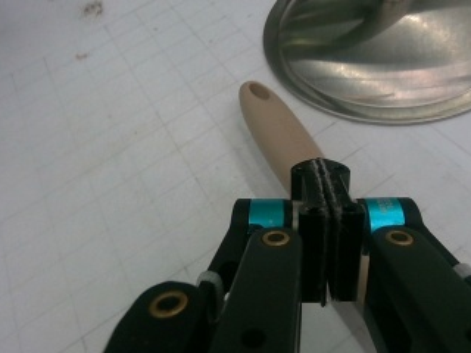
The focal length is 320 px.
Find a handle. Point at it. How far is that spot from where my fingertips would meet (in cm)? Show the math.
Where the fingertips would meet: pixel (309, 194), depth ~ 11.2 cm
Handle: pixel (284, 141), depth ~ 12.9 cm
Ahead = object depth - fingertip depth = 12.9 - 11.2 = 1.7 cm
Right of the fingertips ~ -0.8 cm
Down from the fingertips ~ -2.0 cm
Straight-line distance = sqrt(ahead**2 + right**2 + down**2) = sqrt(1.7**2 + (-0.8)**2 + (-2.0)**2) = 2.7 cm
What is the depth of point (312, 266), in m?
0.075
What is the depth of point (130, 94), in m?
0.192
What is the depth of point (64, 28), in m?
0.239
